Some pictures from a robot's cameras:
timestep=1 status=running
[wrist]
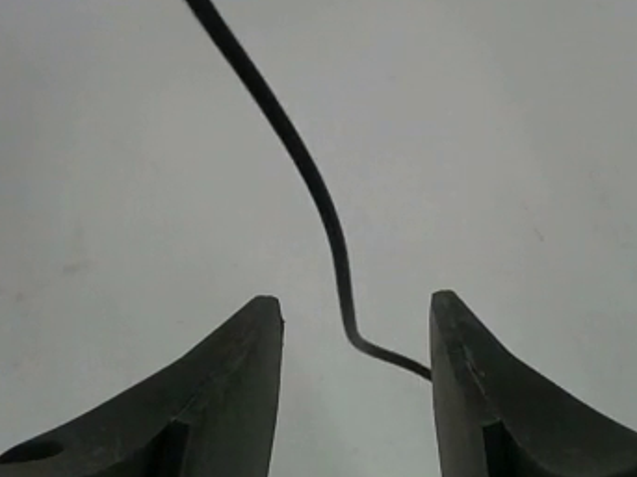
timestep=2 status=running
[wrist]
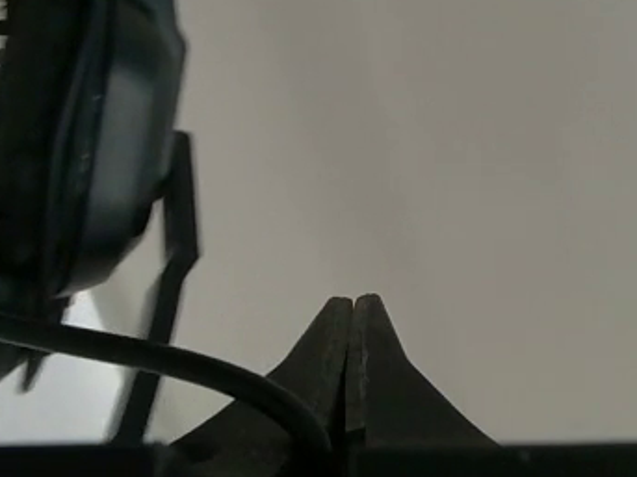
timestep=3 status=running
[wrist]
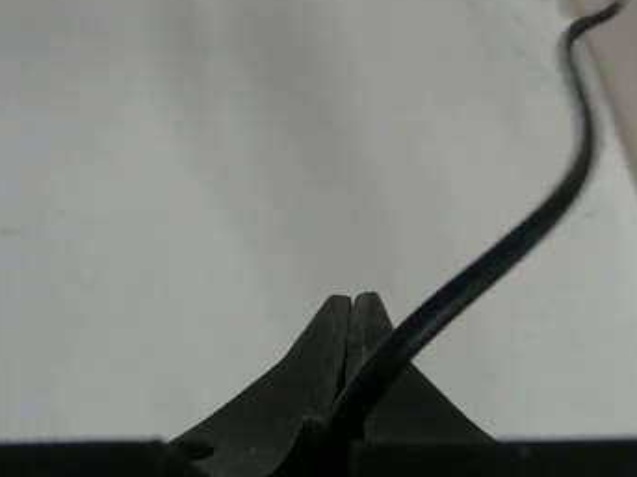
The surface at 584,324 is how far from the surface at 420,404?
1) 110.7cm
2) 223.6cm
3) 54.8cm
3) 54.8cm
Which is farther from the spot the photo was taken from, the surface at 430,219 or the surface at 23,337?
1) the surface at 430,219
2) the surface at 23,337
1) the surface at 430,219
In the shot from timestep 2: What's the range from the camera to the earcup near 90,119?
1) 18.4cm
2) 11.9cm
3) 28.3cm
1) 18.4cm
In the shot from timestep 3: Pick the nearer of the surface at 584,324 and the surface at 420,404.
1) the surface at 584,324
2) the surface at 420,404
2) the surface at 420,404
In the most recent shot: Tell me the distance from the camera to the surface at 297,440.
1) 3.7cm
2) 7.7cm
2) 7.7cm
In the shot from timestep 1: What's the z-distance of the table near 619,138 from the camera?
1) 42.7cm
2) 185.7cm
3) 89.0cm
1) 42.7cm
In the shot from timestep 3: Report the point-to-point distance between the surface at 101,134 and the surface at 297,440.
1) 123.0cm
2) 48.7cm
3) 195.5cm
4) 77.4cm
2) 48.7cm
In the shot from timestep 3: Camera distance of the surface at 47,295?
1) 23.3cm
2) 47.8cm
2) 47.8cm
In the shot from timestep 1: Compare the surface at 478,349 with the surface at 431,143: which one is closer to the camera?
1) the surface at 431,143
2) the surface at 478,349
2) the surface at 478,349
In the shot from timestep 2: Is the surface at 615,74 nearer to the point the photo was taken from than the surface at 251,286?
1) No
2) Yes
2) Yes
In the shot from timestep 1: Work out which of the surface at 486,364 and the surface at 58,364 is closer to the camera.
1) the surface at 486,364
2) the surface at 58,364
1) the surface at 486,364
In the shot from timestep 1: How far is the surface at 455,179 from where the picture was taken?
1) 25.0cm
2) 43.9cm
2) 43.9cm
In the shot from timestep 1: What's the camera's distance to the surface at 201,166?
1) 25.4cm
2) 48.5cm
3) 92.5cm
2) 48.5cm
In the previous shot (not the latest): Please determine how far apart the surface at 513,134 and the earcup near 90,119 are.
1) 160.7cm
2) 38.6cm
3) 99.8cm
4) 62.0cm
2) 38.6cm
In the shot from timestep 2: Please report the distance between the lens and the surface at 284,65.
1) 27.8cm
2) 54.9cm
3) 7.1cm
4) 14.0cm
2) 54.9cm
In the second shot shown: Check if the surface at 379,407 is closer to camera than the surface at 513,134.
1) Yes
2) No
1) Yes
